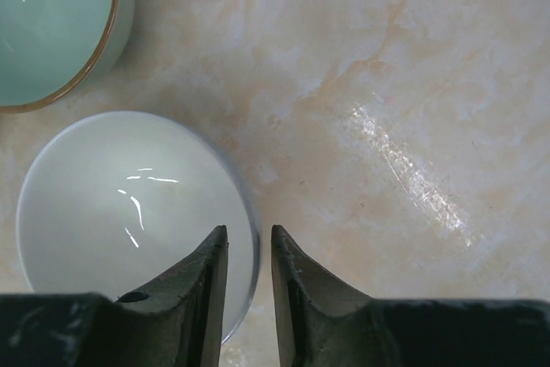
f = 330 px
<question>hand lined up w/ the white bowl at (131, 187) to within 3 cm?</question>
<answer>No.</answer>
<question>What's the horizontal offset of the mint green bowl at (21, 49) from the tool tip in this view? [centimeters] A rough figure will do.</question>
<answer>13 cm to the left.</answer>
<question>Report the depth value at the mint green bowl at (21, 49). [centimeters] A rough figure will do.</question>
<answer>~18 cm.</answer>
<question>Distance the end effector must still advance to draw even with the white bowl at (131, 187)? [centimeters] A rough figure will do.</question>
<answer>~4 cm.</answer>
